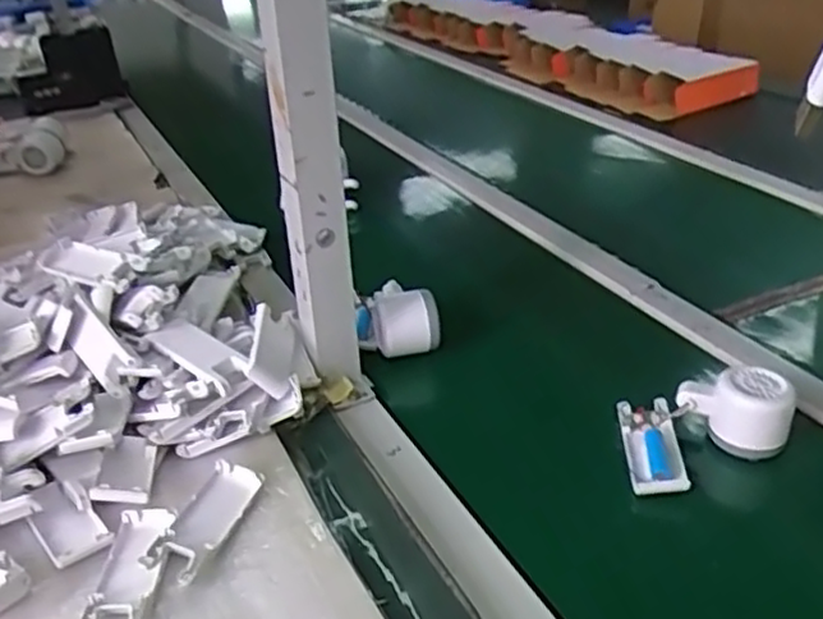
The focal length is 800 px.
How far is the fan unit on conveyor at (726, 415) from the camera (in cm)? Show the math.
Opposite edges: (625, 454), (797, 397)
True size ~ 13.8 cm
Apparent size = sqrt((797 - 625)**2 + (454 - 397)**2) = 181 px
Distance = focal length * true size / apparent size = 800 * 13.8 / 181 = 61.0 cm
